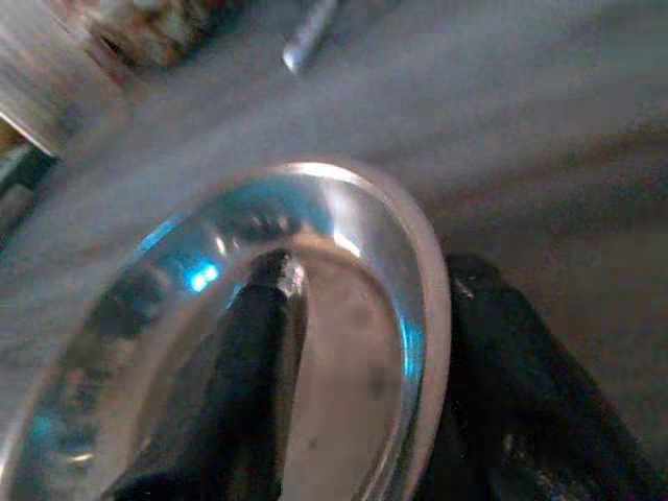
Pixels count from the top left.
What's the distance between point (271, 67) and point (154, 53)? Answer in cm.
My estimate is 15.4 centimetres.

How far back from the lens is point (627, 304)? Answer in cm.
Estimated at 9.3 centimetres.

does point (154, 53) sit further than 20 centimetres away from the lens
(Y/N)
Y.

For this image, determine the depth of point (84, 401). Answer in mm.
It's about 165 millimetres away.

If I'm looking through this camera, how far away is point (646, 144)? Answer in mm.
117 millimetres or so.

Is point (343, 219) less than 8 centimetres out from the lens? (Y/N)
N.

